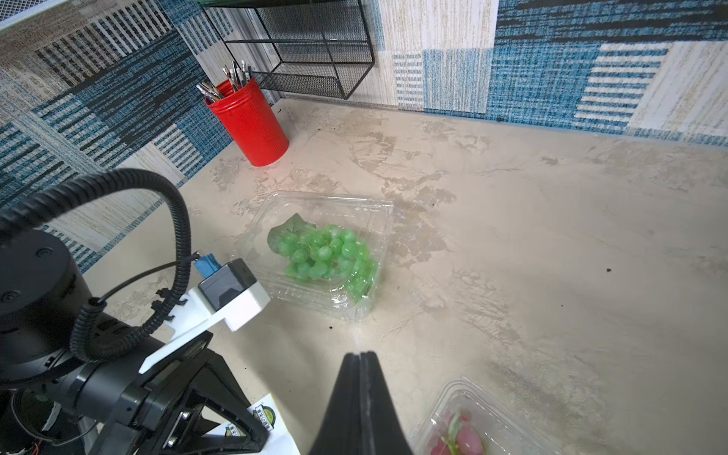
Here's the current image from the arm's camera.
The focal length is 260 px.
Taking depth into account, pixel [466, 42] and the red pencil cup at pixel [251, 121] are 43.7 cm apart.
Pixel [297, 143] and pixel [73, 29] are 44.6 cm apart.
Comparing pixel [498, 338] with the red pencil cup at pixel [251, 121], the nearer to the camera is pixel [498, 338].
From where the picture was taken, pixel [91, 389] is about 16.5 cm away.
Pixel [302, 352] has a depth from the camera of 33.2 cm.
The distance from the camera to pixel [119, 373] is 17.1 cm.
